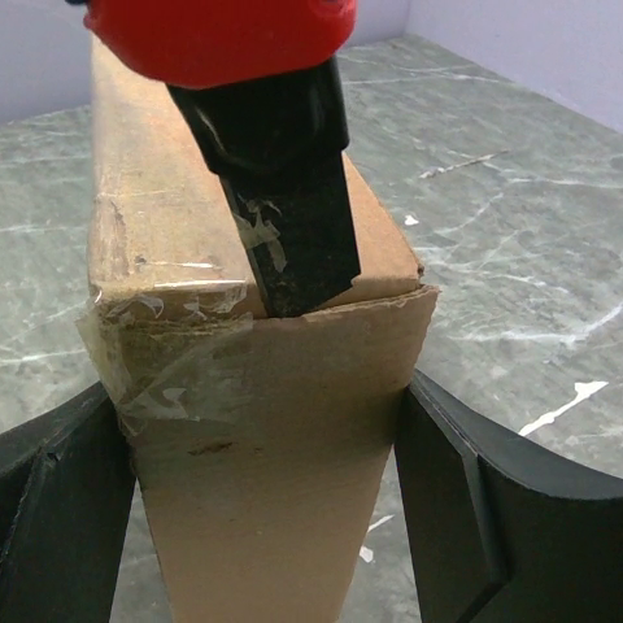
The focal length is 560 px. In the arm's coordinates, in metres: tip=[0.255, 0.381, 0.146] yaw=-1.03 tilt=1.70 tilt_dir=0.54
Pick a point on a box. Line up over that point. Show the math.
Box: pixel (256, 396)
Spot straight below the gripper: (281, 586)
Error right in the image ≈ -0.002 m
Error up in the image ≈ -0.030 m (measured parallel to the ground, though from here the point appears above the landing spot)
Image right, in the arm's axes = (cos(yaw), sin(yaw)) = (cos(-1.03), sin(-1.03)) = (0.515, -0.857)
Image up, in the arm's axes = (-sin(yaw), cos(yaw)) = (0.857, 0.515)
Move = error right × image right + error up × image up = -0.002 × (0.515, -0.857) + (-0.030) × (0.857, 0.515) = (-0.027, -0.014) m
New position = tip + move = (0.255, 0.381) + (-0.027, -0.014) = (0.228, 0.367) m
Distance to move = √((-0.027)² + (-0.014)²) = 0.030 m
Lined up to begin with (within 0.02 m)? 0.030 ≥ 0.02, so no
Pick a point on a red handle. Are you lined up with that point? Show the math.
Red handle: pixel (199, 44)
Spot straight below the gripper: (281, 586)
Error right in the image ≈ -0.005 m
Error up in the image ≈ -0.033 m (measured parallel to the ground, though from here the point appears above the landing spot)
Image right, in the arm's axes = (cos(yaw), sin(yaw)) = (cos(-1.03), sin(-1.03)) = (0.515, -0.857)
Image up, in the arm's axes = (-sin(yaw), cos(yaw)) = (0.857, 0.515)
Move = error right × image right + error up × image up = -0.005 × (0.515, -0.857) + (-0.033) × (0.857, 0.515) = (-0.031, -0.013) m
New position = tip + move = (0.255, 0.381) + (-0.031, -0.013) = (0.224, 0.368) m
Distance to move = √((-0.031)² + (-0.013)²) = 0.034 m
Lined up (within 0.02 m)? 0.034 ≥ 0.02, so no
